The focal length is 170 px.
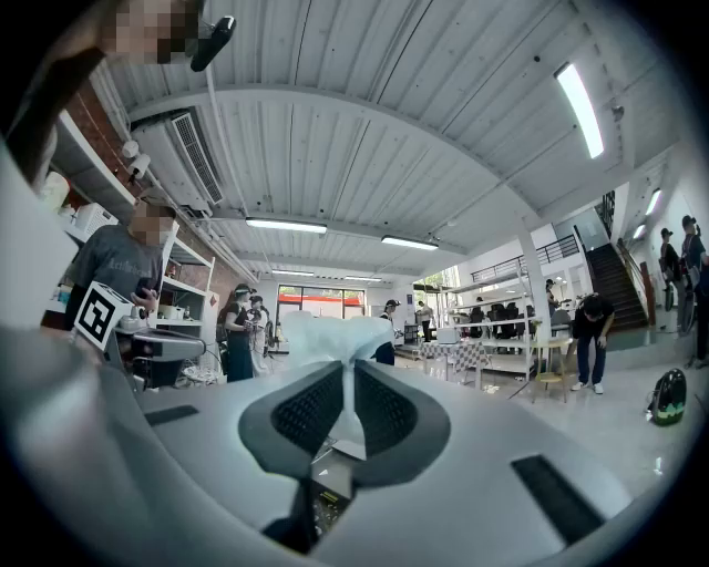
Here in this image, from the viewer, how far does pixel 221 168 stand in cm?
158.5

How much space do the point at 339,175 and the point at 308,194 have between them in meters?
0.573

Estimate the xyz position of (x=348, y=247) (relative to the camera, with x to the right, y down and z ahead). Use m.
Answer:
(-0.118, -0.730, 3.804)

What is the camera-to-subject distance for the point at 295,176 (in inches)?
74.56

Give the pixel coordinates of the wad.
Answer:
[324,338]

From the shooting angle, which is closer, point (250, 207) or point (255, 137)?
point (255, 137)

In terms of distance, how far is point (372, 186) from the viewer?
208.6cm

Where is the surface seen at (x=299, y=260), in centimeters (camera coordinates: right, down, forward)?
(-143.8, -49.1, 433.1)

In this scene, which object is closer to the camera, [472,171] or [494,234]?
[472,171]

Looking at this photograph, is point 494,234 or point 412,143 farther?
point 494,234

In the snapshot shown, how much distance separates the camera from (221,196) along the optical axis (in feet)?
5.703

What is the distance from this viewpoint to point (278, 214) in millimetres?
2588

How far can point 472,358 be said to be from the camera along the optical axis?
1.968 metres

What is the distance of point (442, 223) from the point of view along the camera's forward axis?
2757 mm

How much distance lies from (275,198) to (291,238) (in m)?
1.223

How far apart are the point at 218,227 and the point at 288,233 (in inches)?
59.32

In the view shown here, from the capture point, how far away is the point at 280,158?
1618 mm

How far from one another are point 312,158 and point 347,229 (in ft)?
4.351
